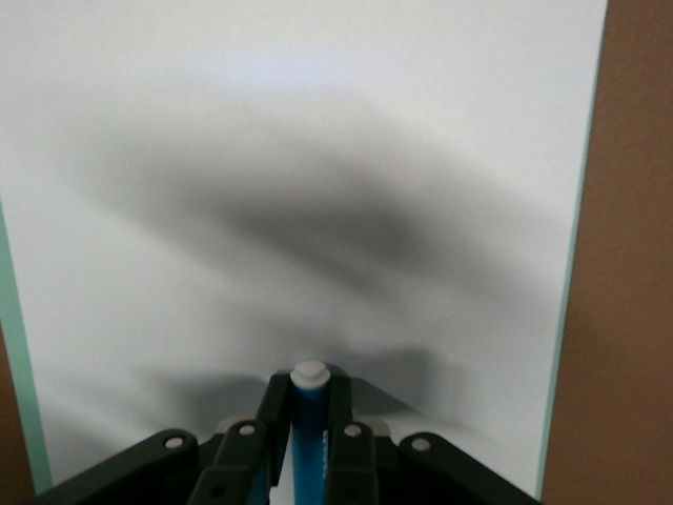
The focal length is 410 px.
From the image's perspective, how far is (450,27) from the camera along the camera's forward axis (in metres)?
0.133

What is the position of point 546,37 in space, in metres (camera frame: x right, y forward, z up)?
(0.068, 0.133, 0.072)

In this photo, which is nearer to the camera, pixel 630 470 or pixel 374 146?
pixel 374 146

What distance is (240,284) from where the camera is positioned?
0.155 metres

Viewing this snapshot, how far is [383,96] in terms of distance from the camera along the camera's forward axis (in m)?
0.139

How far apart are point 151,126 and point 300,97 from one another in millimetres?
54

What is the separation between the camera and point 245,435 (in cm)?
11.6

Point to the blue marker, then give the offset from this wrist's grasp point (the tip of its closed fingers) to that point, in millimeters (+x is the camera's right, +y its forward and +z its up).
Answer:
(308, 437), offset (-1, -8, -11)

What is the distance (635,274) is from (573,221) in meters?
0.033

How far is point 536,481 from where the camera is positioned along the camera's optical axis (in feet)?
0.566

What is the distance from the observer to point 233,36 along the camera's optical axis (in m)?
0.135

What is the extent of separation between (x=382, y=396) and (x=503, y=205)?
0.088 metres

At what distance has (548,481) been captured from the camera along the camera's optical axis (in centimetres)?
17.3

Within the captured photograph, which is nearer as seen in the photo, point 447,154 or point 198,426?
point 447,154

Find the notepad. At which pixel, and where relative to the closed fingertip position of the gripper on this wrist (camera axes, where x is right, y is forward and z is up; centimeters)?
[317, 159], offset (0.3, -2.0, 9.3)

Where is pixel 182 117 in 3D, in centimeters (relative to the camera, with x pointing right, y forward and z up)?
(-5.5, 14.2, 4.8)

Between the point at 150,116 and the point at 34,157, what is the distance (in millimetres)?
47

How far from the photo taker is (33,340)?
164mm
